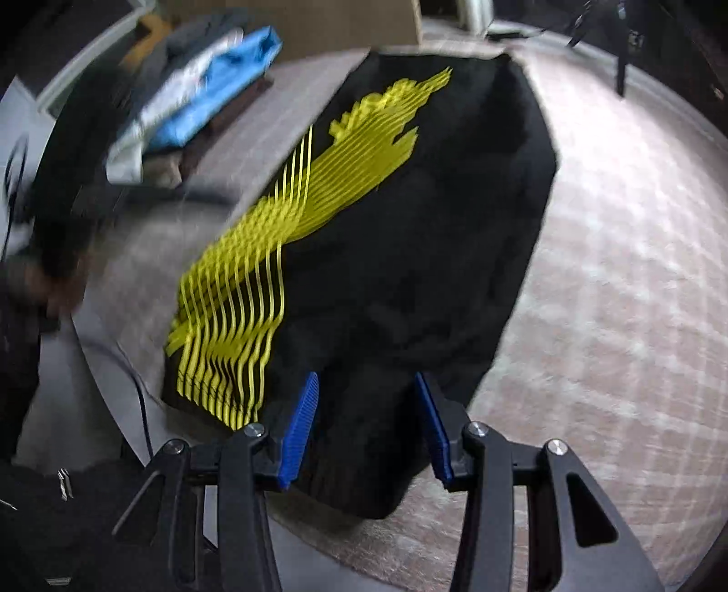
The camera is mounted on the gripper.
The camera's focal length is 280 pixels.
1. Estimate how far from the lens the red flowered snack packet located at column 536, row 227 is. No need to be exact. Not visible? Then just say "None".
None
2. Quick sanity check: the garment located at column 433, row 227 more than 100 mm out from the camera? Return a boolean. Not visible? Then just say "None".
True.
